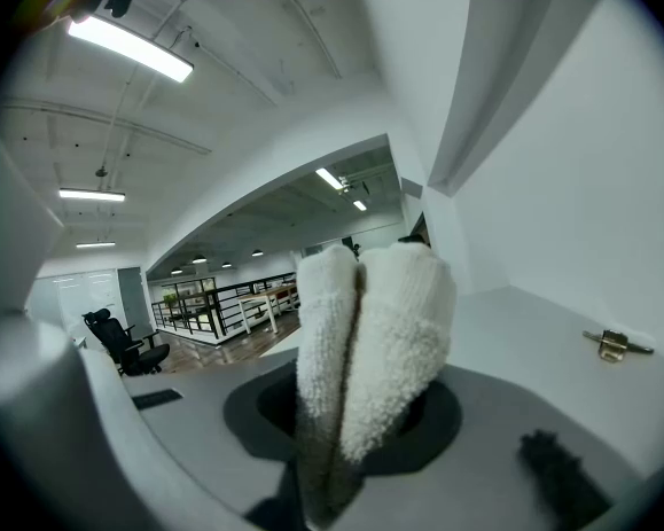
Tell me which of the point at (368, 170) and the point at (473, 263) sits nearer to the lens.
The point at (473, 263)

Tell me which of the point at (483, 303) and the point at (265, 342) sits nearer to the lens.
The point at (483, 303)

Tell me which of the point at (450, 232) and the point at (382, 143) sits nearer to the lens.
The point at (450, 232)

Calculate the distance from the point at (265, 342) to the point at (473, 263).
2.89 m

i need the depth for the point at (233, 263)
4.95 m

